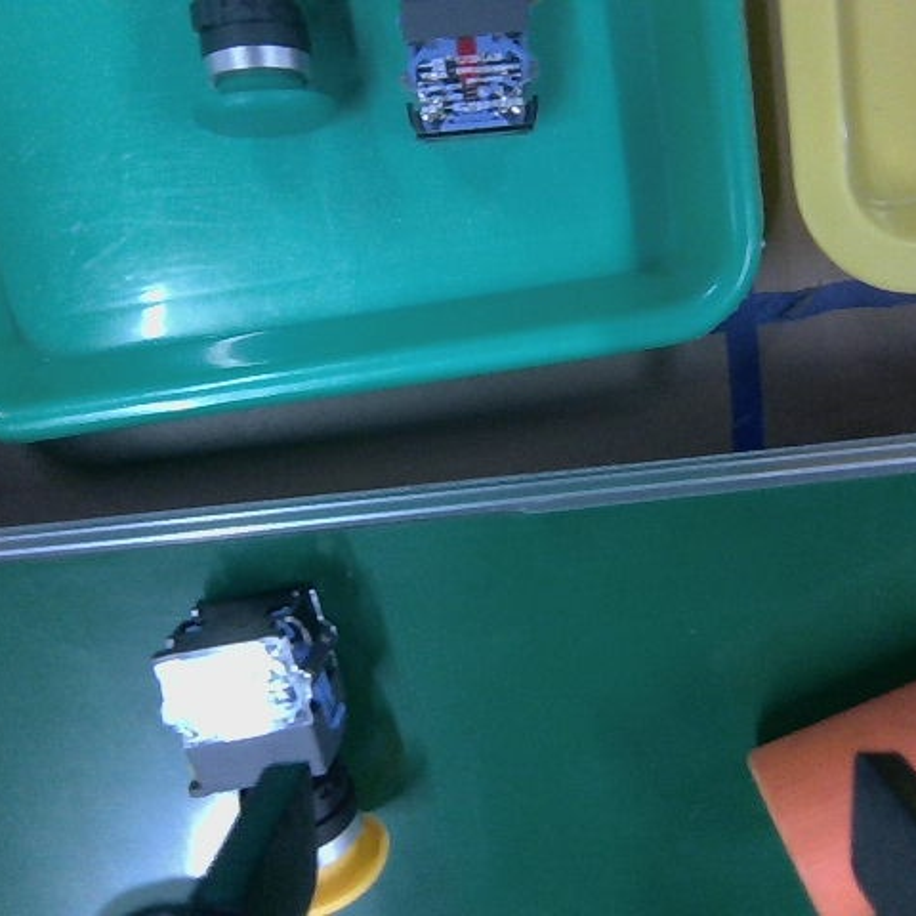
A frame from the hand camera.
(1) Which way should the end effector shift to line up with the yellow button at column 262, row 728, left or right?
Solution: left
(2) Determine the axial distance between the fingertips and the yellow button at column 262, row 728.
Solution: 2.3 inches
